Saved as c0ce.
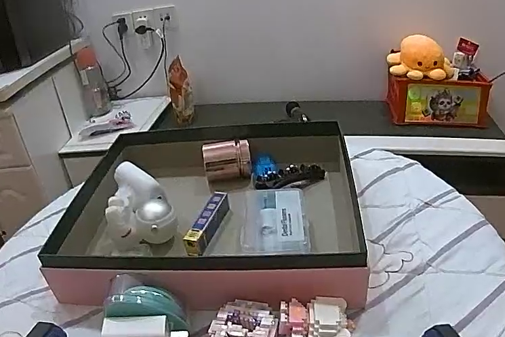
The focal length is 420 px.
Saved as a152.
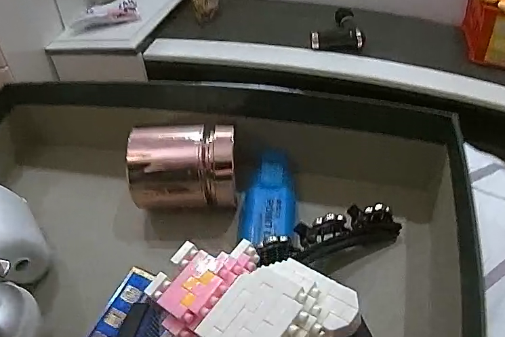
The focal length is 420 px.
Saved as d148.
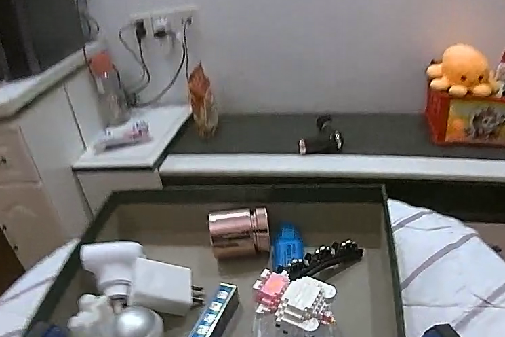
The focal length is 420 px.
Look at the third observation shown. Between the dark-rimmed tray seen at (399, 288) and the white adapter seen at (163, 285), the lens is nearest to the dark-rimmed tray.
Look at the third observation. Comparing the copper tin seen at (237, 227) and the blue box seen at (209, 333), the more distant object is the copper tin.
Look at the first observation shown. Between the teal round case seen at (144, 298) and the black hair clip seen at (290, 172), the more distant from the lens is the black hair clip.
